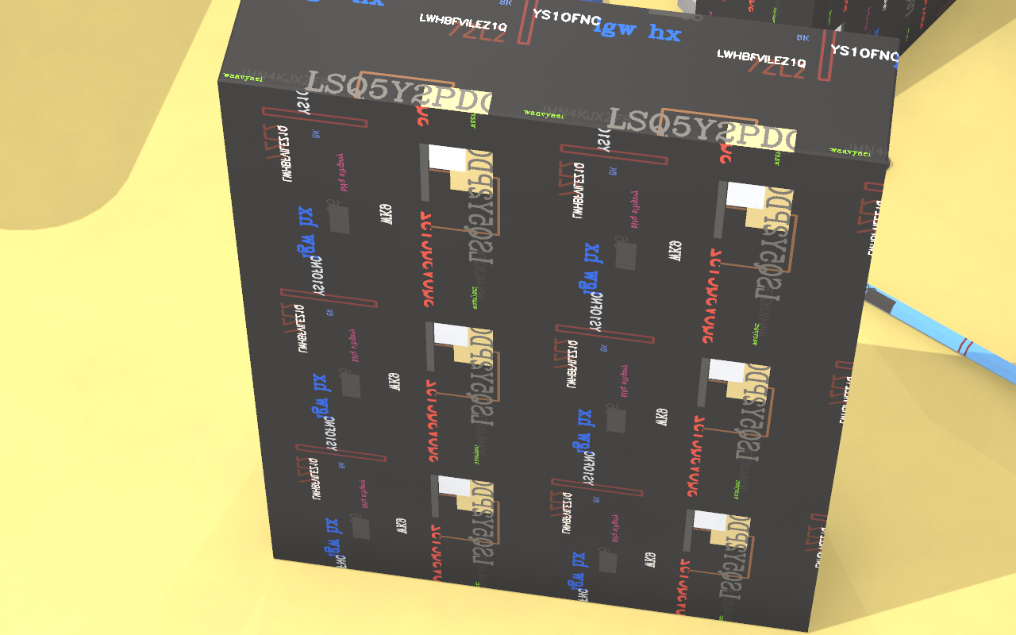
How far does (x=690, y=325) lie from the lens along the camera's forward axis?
0.989 m

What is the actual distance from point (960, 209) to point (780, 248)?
0.336 metres

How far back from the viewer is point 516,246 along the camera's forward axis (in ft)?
3.179

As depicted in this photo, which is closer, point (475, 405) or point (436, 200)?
point (436, 200)

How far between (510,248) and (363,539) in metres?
0.206

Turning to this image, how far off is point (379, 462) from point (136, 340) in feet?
0.581

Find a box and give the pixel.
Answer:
[555, 290]

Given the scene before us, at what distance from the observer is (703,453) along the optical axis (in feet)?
3.444

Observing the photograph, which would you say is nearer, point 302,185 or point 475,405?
point 302,185

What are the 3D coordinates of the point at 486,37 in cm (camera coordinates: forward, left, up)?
(93.5, 0.7, 9.0)

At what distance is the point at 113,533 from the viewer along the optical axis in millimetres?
1165

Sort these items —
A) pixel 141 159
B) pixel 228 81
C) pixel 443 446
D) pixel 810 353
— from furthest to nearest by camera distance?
1. pixel 141 159
2. pixel 443 446
3. pixel 810 353
4. pixel 228 81

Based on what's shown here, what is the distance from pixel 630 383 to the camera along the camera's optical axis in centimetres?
102.2

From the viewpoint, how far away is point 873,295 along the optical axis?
1228 millimetres

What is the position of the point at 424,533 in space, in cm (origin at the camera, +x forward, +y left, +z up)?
(112.4, 3.2, -8.4)

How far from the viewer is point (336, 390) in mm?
1054

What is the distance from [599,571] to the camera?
3.695 ft

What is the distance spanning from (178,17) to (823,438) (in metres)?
0.437
